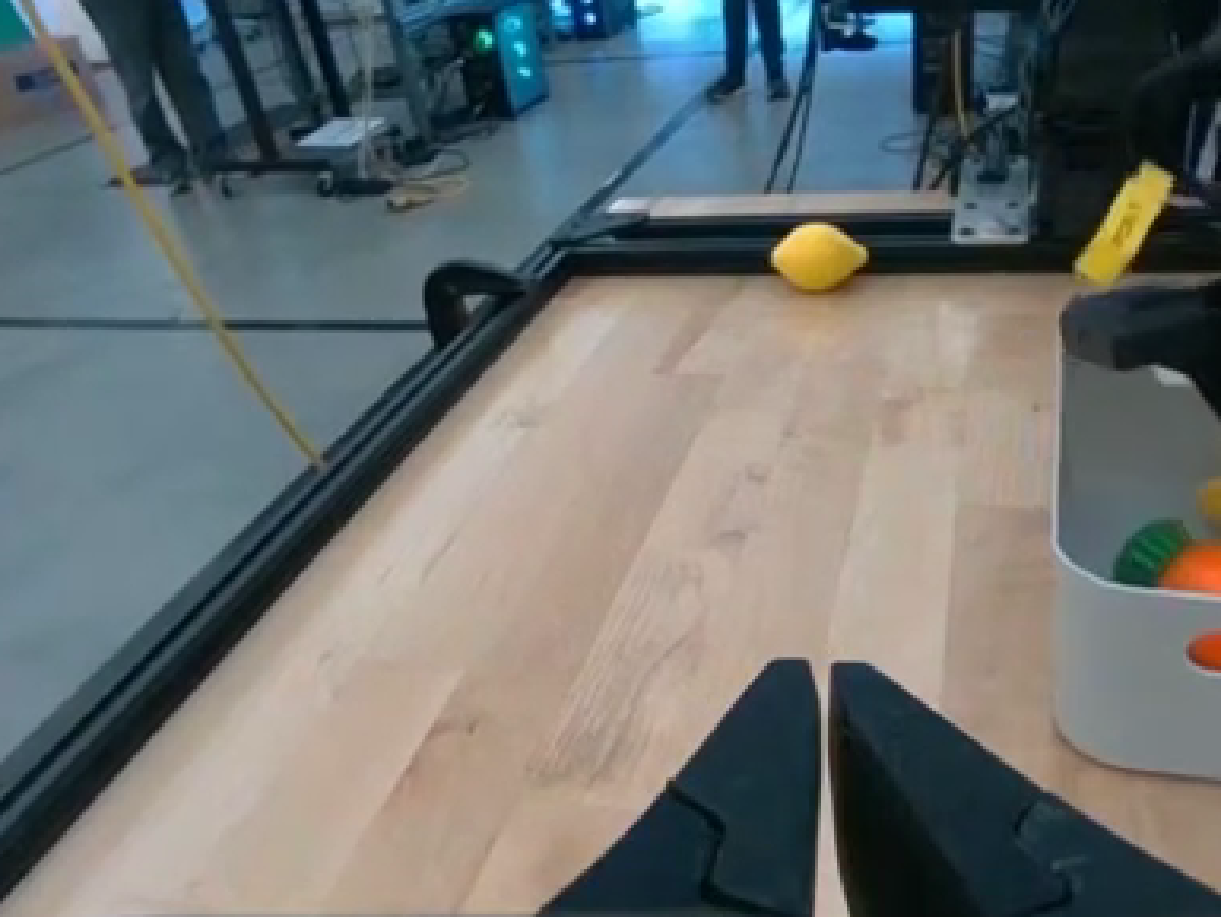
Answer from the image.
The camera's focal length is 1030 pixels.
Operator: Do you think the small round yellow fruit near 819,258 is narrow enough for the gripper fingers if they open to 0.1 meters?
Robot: yes
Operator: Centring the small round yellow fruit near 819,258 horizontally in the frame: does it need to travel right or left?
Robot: left
